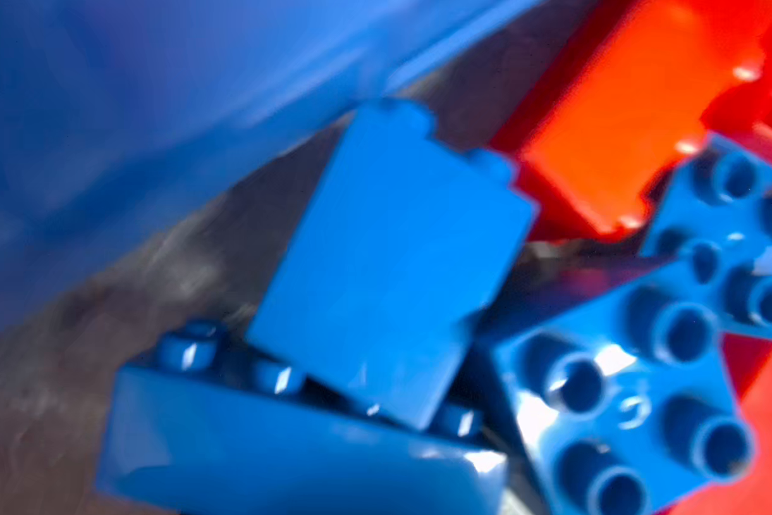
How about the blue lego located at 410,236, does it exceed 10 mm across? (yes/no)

Yes

